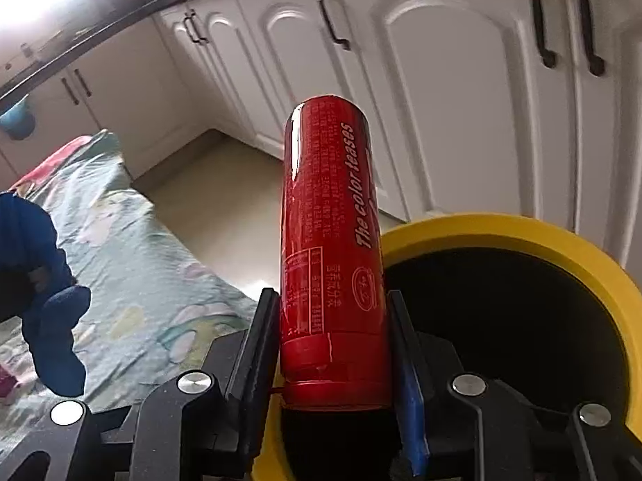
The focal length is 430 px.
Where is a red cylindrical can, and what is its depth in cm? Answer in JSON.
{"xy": [336, 364], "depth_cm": 9.0}
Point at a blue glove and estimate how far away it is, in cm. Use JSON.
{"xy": [16, 233], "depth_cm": 13.7}
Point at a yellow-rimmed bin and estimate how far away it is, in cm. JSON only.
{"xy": [533, 308], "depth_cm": 31.7}
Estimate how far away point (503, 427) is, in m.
0.07
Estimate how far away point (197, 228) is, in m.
1.47
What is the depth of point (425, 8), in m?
0.55
